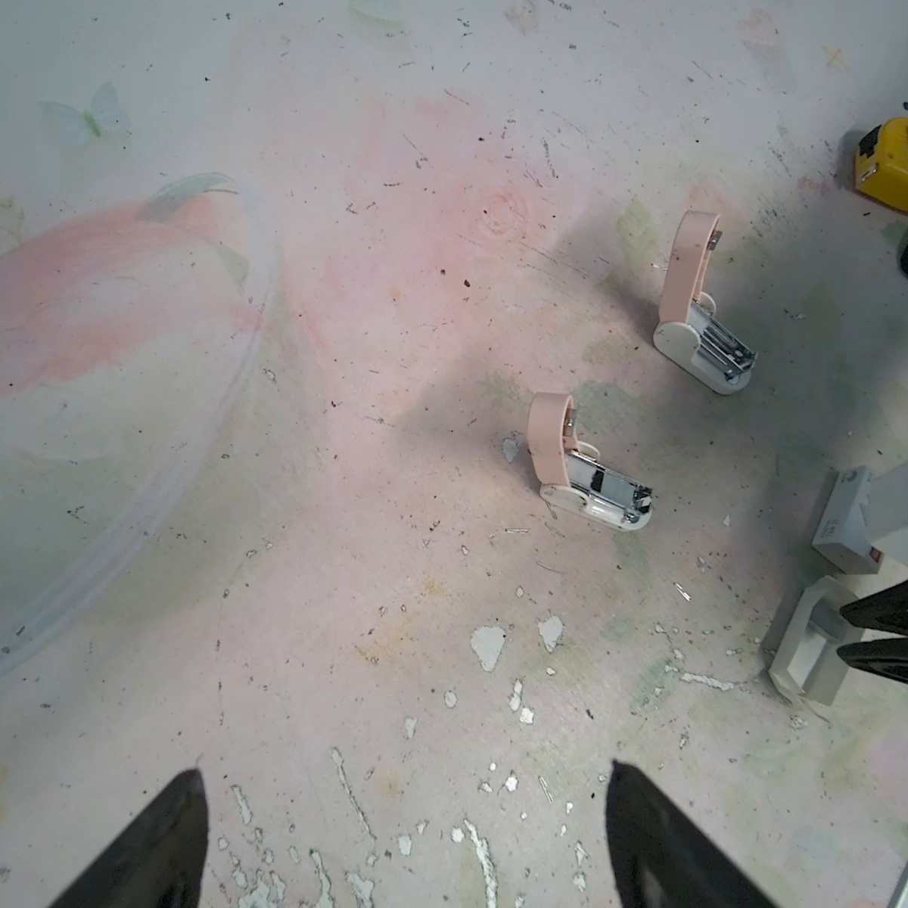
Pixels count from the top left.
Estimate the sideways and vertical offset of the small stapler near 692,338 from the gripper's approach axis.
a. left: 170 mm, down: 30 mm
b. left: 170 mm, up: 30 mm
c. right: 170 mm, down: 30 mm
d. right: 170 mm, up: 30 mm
d. right: 170 mm, up: 30 mm

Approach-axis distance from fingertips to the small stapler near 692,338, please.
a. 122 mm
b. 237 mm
b. 237 mm

